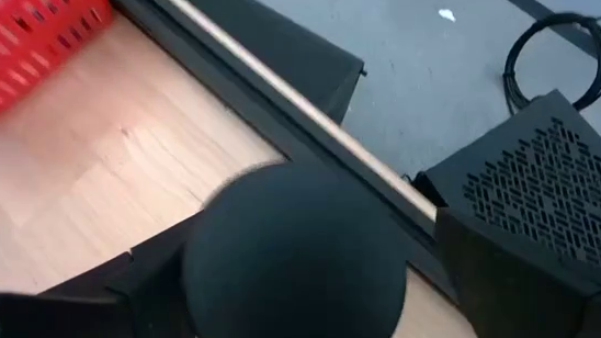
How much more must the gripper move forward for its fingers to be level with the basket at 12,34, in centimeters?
6.4 cm in the pointing direction.

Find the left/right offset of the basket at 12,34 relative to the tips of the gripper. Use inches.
Just about 5.2 in to the left.

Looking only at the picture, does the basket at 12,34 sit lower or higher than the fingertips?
In the picture, the basket at 12,34 appears higher than the fingertips.

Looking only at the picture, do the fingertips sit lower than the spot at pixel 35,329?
No.

